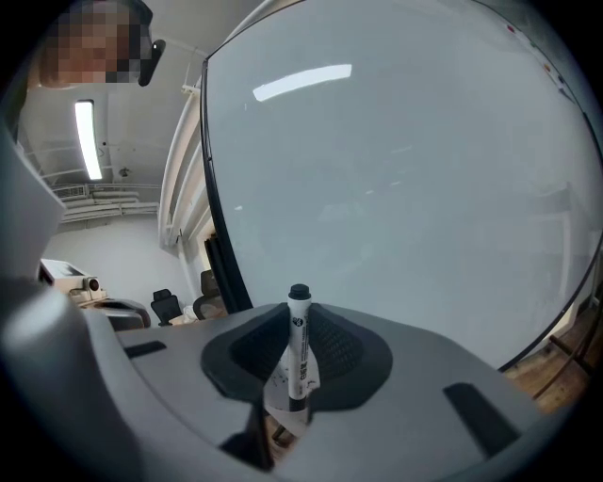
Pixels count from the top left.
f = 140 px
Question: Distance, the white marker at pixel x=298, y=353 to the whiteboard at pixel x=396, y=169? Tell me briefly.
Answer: ~0.174 m

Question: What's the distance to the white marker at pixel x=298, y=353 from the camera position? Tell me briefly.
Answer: 0.100 m or so.

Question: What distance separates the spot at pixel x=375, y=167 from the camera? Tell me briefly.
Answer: Somewhere near 0.105 m.

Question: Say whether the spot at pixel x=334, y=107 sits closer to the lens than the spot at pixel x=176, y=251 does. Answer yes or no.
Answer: yes

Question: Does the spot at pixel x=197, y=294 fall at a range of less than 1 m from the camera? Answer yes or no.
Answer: no

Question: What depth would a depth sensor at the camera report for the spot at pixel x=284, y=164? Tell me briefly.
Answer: Approximately 0.135 m.

